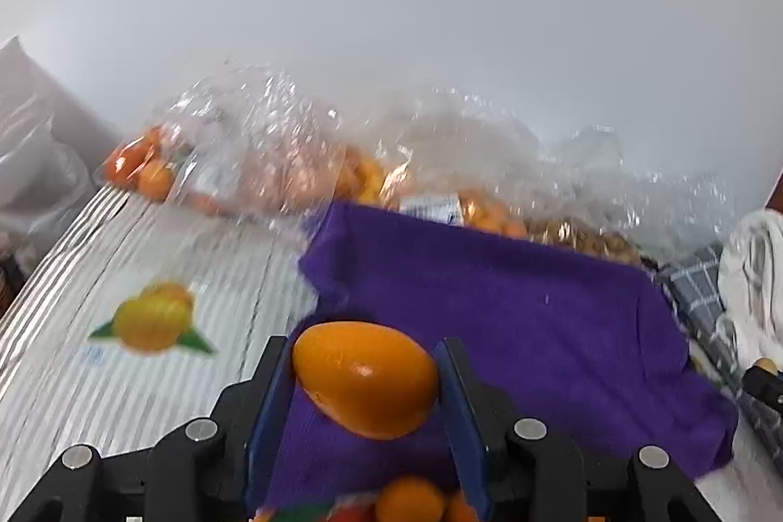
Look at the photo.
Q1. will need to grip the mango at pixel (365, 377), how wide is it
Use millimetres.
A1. 41 mm

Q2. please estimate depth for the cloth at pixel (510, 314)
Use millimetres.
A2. 334 mm

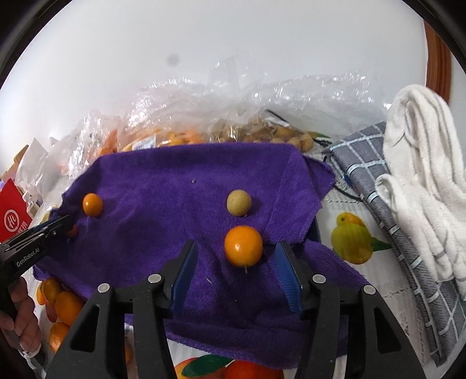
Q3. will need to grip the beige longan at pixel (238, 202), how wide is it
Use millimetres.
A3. 24 mm

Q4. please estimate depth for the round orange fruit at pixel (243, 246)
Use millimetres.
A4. 128 mm

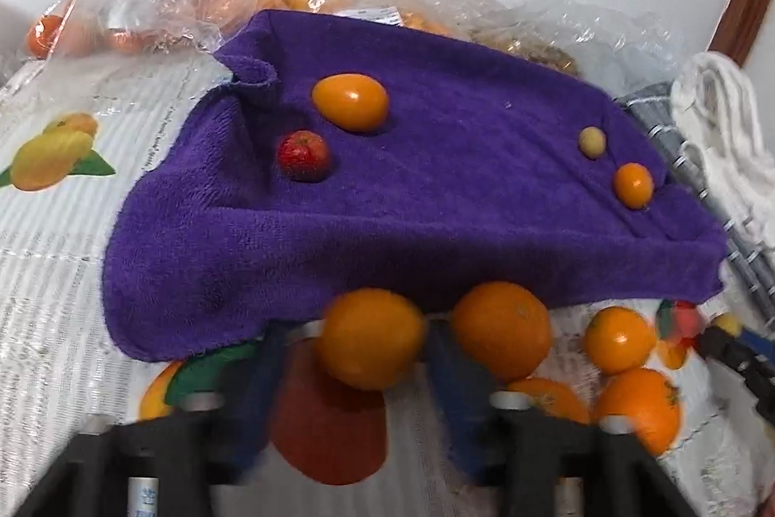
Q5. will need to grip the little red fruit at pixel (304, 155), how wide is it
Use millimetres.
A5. 24 mm

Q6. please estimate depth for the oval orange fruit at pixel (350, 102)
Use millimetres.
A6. 188 mm

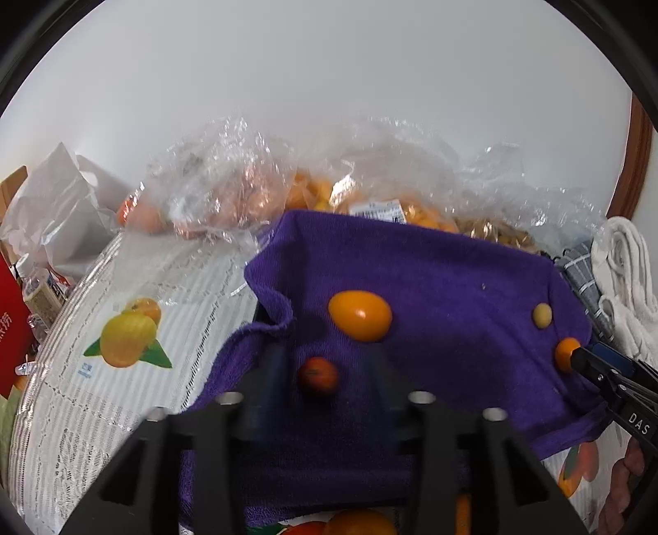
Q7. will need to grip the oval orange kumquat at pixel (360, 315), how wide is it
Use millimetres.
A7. 42 mm

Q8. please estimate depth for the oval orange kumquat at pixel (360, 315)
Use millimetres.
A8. 152 mm

